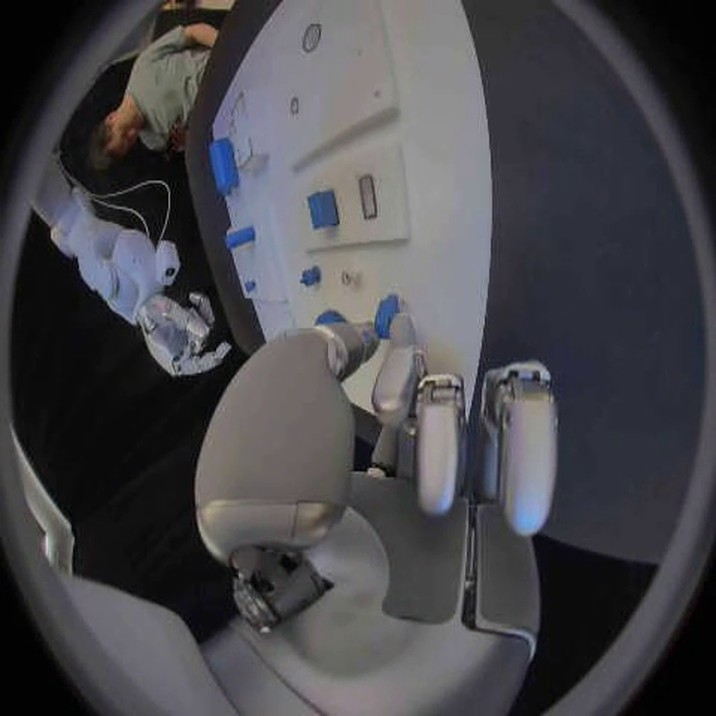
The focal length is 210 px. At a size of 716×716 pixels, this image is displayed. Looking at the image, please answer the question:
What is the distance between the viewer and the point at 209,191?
0.307 metres

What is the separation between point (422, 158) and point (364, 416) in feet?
0.835

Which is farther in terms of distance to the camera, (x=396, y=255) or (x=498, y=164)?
(x=396, y=255)

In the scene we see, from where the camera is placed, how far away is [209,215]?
35.2 cm

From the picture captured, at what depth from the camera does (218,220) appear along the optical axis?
0.324 m

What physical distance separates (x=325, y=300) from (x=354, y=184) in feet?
0.354

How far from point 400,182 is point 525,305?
0.324 ft

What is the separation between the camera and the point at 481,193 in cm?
8.7

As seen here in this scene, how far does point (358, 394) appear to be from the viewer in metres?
0.261

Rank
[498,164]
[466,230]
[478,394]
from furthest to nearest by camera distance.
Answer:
[478,394], [466,230], [498,164]

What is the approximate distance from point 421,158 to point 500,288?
0.262 feet

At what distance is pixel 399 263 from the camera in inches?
5.56

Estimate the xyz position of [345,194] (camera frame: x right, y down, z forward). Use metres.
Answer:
(-0.011, -0.097, 0.133)

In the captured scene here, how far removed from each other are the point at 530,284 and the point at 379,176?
0.355 ft

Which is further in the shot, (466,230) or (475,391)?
(475,391)

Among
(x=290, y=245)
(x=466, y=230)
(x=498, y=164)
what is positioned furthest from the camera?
(x=290, y=245)

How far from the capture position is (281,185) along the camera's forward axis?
0.571 feet

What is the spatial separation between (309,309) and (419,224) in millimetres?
161

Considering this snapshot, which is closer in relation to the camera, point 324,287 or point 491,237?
point 491,237

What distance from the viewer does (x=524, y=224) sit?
0.263 ft

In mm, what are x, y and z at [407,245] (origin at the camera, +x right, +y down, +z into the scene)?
(33, -62, 130)

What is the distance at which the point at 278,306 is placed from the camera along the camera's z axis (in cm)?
29.9

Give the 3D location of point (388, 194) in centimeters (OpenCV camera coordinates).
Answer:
(1.8, -8.5, 11.5)
